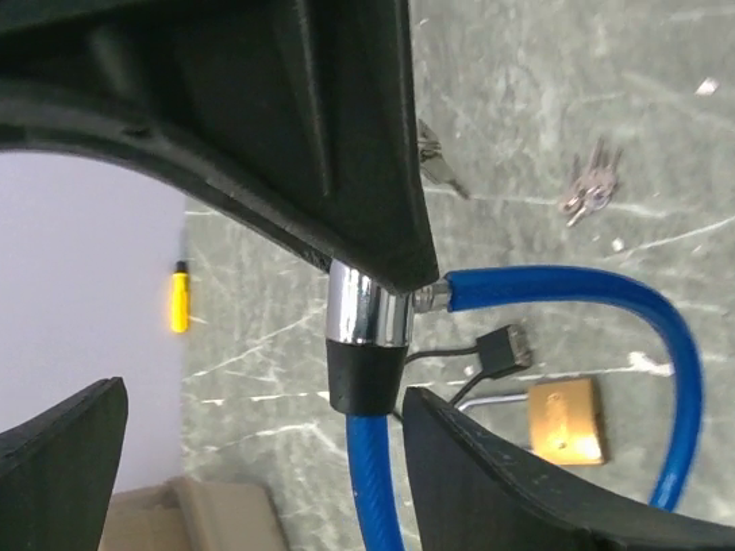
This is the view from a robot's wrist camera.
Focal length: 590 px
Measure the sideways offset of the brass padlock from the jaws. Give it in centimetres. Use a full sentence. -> Seen from the wrist camera, the brass padlock is offset from the fingertips by 19.2 cm to the right.
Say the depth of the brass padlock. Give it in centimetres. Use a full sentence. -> Looking through the camera, the brass padlock is about 39.1 cm away.
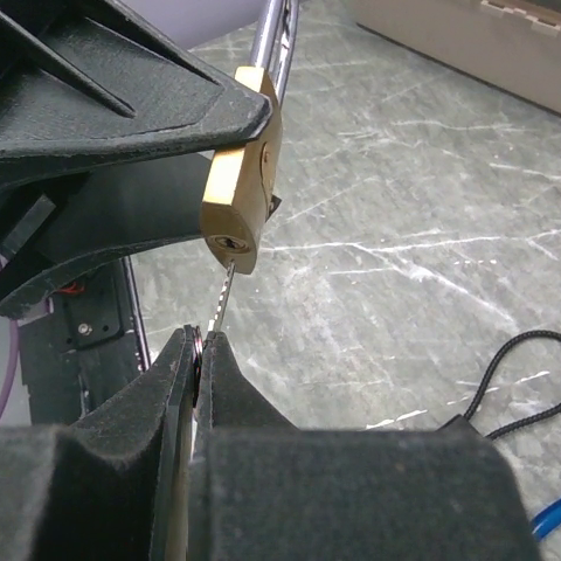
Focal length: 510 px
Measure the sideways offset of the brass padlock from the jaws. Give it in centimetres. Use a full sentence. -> Seen from the wrist camera, the brass padlock is offset from the fingertips by 1.0 cm to the right.
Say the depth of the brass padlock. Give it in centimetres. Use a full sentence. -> Looking through the camera, the brass padlock is about 13.6 cm away.
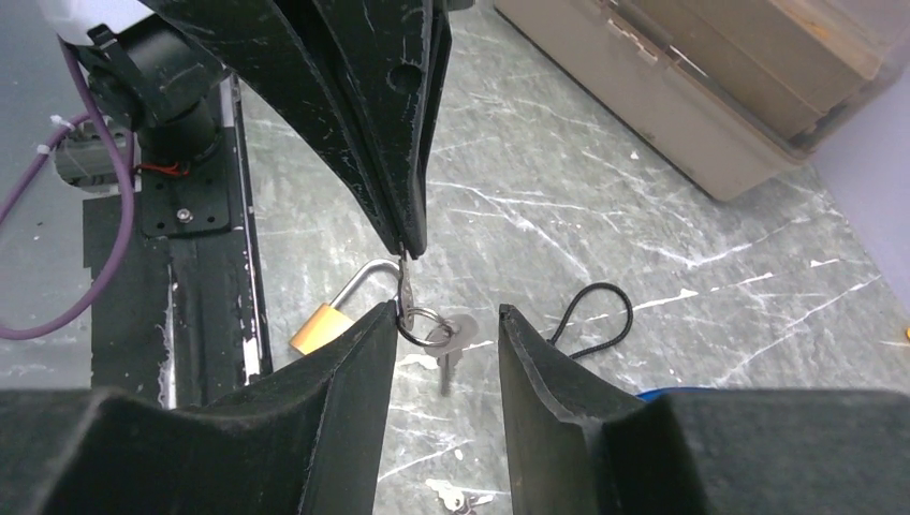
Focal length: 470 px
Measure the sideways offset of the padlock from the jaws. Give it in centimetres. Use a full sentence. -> Seen from the wrist camera, the padlock is offset from the fingertips by 10.8 cm to the left.
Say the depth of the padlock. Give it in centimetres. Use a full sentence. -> Looking through the camera, the padlock is about 39.4 cm away.
